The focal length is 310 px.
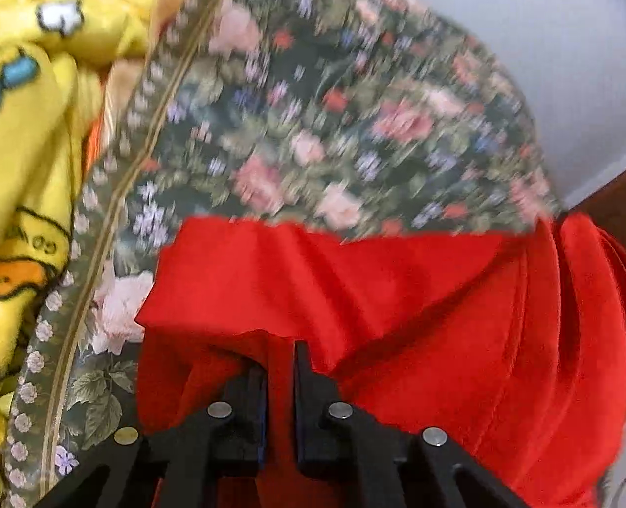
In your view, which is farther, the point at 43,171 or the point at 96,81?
the point at 96,81

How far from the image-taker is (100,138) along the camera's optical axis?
0.564ft

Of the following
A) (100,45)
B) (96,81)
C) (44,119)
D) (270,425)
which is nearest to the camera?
(270,425)

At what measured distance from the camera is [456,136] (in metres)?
0.274

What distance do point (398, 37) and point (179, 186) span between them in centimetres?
33.8

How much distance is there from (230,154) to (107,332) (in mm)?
167

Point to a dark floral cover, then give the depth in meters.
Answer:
[329, 129], 0.282 meters

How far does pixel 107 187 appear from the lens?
0.541ft

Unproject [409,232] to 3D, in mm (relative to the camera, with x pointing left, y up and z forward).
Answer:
(-78, 18, 239)

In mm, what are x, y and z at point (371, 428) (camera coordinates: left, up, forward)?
(-16, -45, 69)

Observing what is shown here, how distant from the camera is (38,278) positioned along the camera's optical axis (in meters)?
0.108

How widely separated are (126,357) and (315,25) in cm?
32.7

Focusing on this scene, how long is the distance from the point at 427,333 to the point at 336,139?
0.674 ft

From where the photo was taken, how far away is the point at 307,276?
0.161 meters

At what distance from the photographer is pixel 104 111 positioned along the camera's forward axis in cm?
17.6

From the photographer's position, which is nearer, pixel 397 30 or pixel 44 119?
pixel 44 119

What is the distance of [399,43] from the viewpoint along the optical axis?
1.038ft

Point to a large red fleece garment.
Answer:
(428,302)

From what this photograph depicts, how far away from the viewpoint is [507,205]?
9.37 inches
